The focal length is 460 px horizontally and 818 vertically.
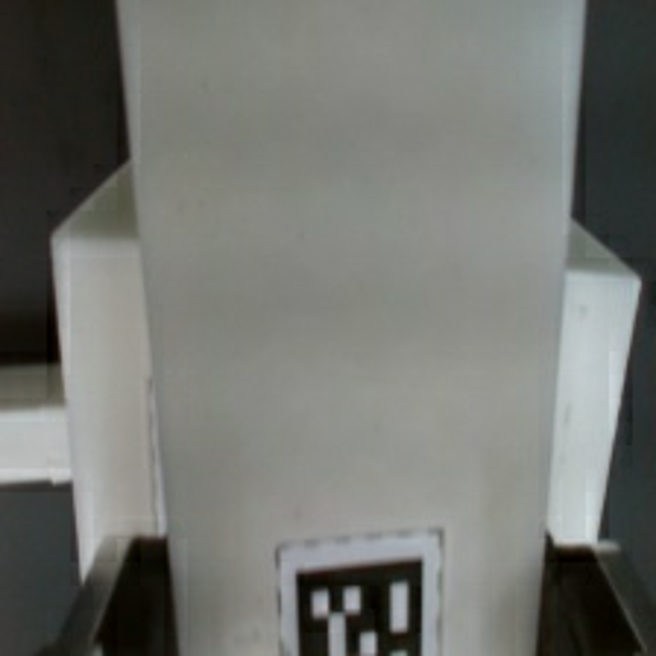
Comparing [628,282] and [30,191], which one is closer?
[628,282]

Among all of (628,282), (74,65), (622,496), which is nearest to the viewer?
(628,282)

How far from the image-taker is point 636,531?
0.270 meters

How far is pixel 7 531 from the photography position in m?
0.253

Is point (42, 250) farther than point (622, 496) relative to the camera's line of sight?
No

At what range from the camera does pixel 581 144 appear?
0.226 meters

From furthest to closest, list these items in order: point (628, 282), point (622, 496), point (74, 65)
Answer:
point (622, 496) > point (74, 65) > point (628, 282)

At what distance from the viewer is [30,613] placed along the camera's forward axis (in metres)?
0.263

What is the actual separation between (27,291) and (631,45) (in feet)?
0.978

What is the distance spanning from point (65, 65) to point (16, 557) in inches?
6.16

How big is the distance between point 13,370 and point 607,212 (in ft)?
0.977

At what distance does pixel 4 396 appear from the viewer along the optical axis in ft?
0.707

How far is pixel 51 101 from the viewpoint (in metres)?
0.211

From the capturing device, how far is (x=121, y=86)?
0.694ft

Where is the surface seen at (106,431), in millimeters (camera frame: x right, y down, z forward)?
(-55, 15, 114)

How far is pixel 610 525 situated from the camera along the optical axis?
0.881 ft

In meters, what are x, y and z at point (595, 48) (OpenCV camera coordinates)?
(0.123, -0.072, 0.218)

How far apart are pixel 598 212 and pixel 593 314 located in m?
0.155

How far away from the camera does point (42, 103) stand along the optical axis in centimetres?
21.1

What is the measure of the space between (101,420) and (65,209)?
0.446 ft

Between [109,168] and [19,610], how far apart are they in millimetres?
158

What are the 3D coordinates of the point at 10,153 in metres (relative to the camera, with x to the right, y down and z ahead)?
(-0.150, -0.044, 0.215)

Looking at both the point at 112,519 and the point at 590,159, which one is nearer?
the point at 112,519
